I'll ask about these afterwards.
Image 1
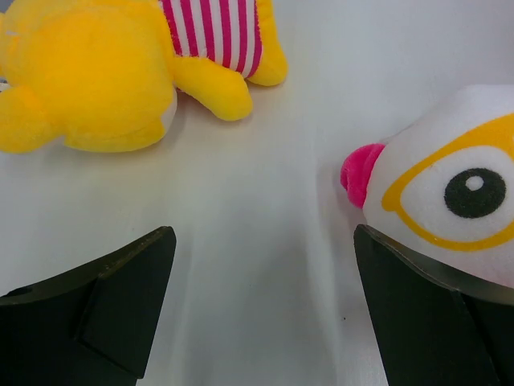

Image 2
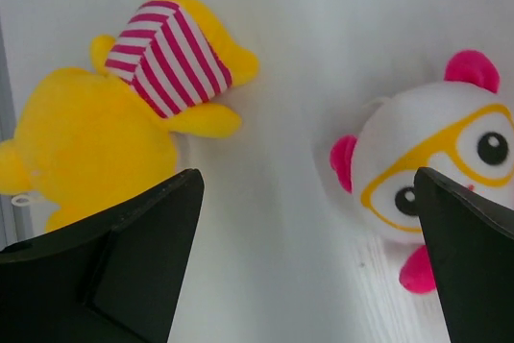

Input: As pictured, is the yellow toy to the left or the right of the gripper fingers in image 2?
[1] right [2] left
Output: 2
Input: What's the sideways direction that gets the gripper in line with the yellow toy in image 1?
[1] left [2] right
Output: 1
